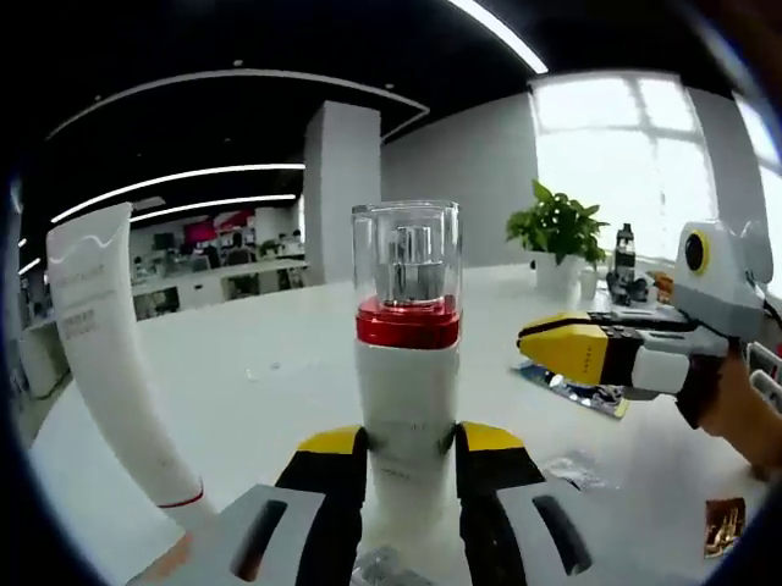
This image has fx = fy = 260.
Which would the camera see as farther away: the white bottle at <406, 241> or the potted plant at <557, 228>? Answer in a sentence. -> Given the white bottle at <406, 241> and the potted plant at <557, 228>, the farther one from the lens is the potted plant.
How wide should I open the fingers to get around the white bottle at <406, 241>? Answer in a sentence. -> A gripper closing on the white bottle at <406, 241> needs an opening of about 3.8 cm.
For the log: distance between the white bottle at <406, 241> and the potted plant at <557, 228>? Answer in a sentence. -> The Euclidean distance from the white bottle at <406, 241> to the potted plant at <557, 228> measures 84.6 cm.
